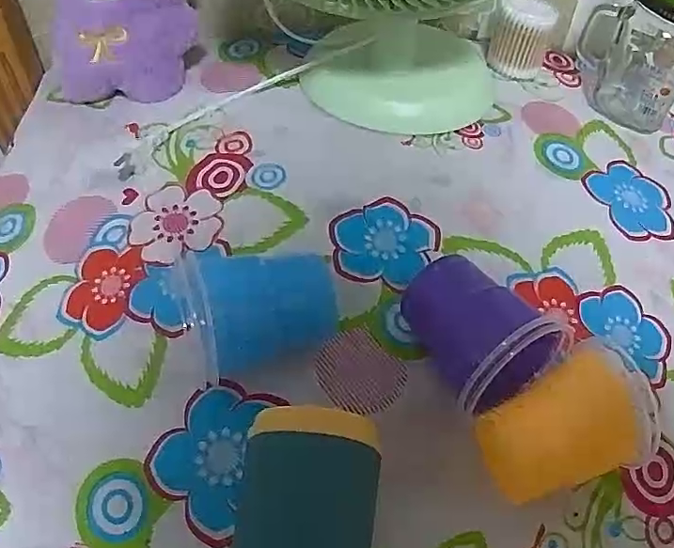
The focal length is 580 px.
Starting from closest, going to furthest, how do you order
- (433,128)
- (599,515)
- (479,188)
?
(599,515), (479,188), (433,128)

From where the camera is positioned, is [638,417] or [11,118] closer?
[638,417]

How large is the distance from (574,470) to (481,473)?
60 mm

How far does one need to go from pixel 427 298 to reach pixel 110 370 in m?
0.198

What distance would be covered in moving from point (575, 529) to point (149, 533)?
0.241 m

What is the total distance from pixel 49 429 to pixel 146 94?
315mm

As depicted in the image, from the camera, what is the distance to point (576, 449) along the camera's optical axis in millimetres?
261

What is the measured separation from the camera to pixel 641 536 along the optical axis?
11.04 inches

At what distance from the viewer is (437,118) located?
18.66 inches

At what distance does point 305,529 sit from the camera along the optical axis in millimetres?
236

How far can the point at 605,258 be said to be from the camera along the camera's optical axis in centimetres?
40.3

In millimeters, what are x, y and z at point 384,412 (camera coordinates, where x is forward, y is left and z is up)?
(325, -27, -79)

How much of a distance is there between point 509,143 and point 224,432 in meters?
0.333

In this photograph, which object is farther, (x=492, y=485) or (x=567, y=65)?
(x=567, y=65)

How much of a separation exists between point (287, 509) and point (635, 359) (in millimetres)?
257

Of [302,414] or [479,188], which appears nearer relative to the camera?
[302,414]

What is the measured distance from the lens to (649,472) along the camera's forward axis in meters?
0.304

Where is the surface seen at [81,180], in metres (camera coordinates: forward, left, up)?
(0.440, 0.207, 0.085)

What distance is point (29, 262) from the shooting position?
0.390 m

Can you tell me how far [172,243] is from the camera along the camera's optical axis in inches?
15.67

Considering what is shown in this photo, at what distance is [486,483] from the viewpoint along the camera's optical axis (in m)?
0.301

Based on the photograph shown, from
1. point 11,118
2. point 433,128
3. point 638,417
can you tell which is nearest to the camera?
point 638,417

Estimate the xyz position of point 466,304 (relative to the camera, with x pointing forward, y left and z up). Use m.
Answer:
(0.303, -0.069, -0.015)
